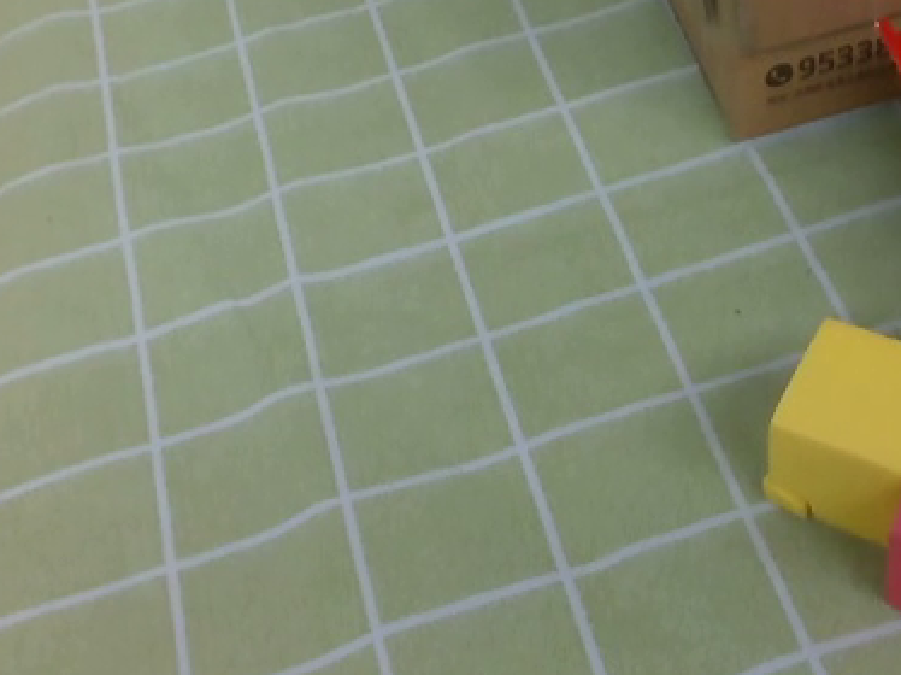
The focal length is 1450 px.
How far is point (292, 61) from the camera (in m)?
0.51
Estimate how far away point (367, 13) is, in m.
0.53
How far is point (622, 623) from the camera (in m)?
0.36
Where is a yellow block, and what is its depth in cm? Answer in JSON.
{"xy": [858, 423], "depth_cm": 34.4}
